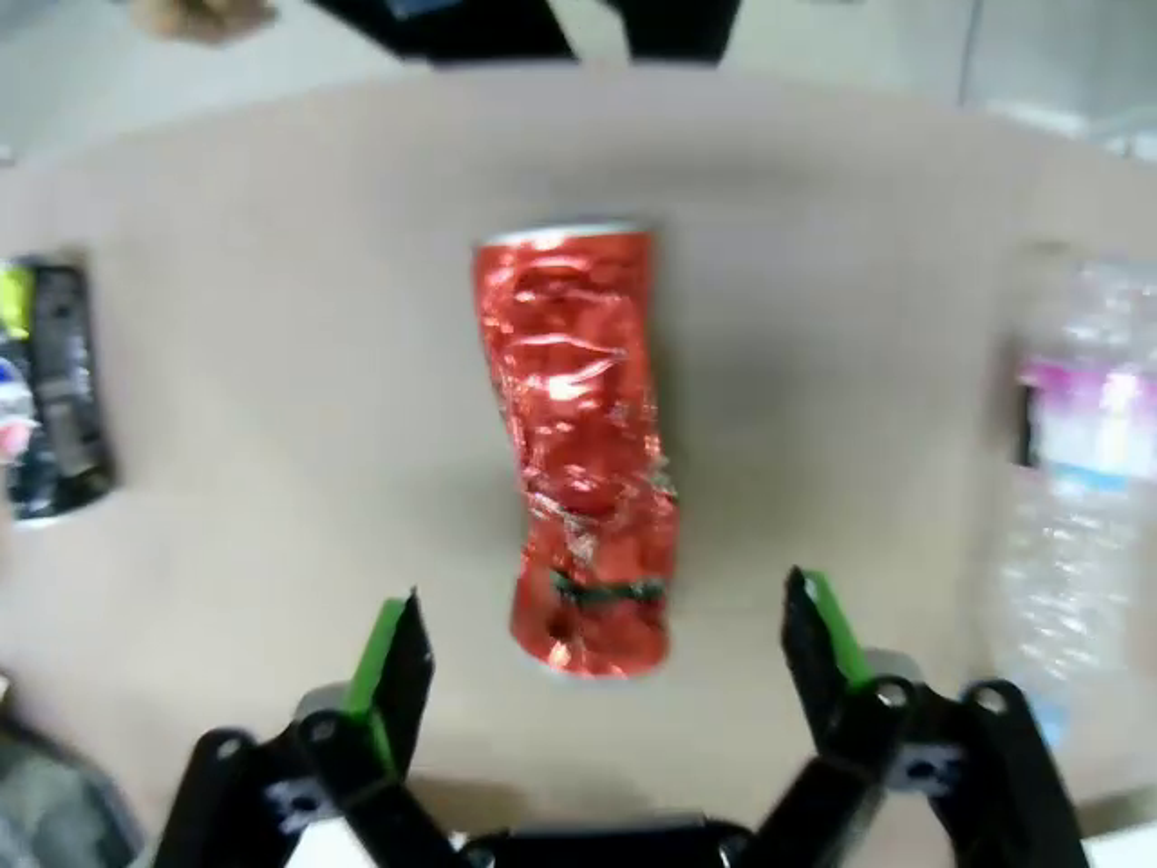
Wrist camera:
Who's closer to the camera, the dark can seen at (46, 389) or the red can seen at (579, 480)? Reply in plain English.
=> The red can is nearer the lens.
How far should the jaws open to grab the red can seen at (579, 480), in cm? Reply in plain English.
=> Probably around 3.6 centimetres.
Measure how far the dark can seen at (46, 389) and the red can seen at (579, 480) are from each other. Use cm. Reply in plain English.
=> 21.5 centimetres or so.
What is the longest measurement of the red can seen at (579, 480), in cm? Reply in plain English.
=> I make the red can seen at (579, 480) about 11.0 centimetres.
